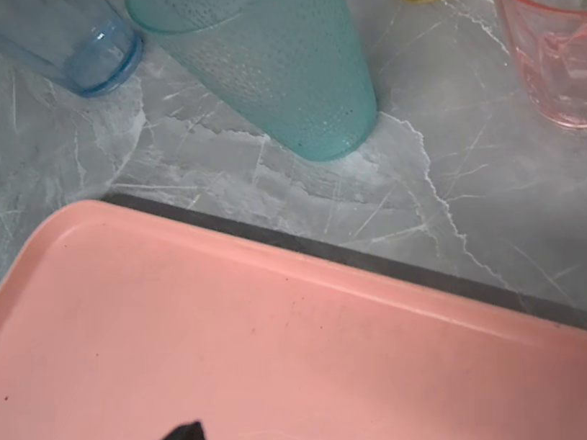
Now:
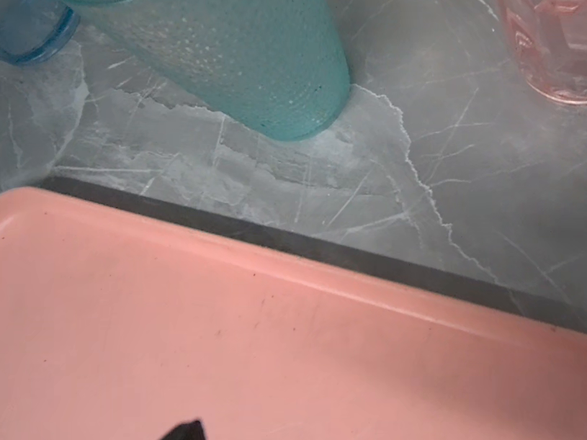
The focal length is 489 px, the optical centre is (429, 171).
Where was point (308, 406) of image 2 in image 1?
[332, 398]
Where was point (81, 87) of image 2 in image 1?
[139, 115]
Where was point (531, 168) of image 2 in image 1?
[539, 185]
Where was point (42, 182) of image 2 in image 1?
[102, 197]
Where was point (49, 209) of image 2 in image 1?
[107, 220]
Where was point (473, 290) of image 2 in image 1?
[485, 294]
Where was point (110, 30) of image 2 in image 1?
[181, 55]
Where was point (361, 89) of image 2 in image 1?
[387, 116]
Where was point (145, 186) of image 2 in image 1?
[192, 201]
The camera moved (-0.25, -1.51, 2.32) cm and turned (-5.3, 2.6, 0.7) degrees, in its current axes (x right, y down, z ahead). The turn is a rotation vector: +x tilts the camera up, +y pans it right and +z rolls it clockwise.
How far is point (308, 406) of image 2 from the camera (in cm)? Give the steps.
Match in image 1: (332, 398)
Lens distortion: small, but non-square pixels can throw off triangulation
Depth ~ 20.0 cm
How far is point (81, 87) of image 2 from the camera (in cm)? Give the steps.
Match in image 1: (139, 115)
Lens distortion: small
With the camera's turn undone = (139, 115) rotated by (5.3, -2.6, -0.7) degrees = (102, 70)
Parallax in x = 102 - 81 = 21 px
Pixels from centre = 102 - 429 = -327 px
Depth = (focal length * move right - pixels from centre * move ahead) / parallax = (489 * (-0.25) - (-327) * 2.32) / 21 = (-122.25 - (-758.64)) / 21 = 636.39 / 21 = 30.3 cm
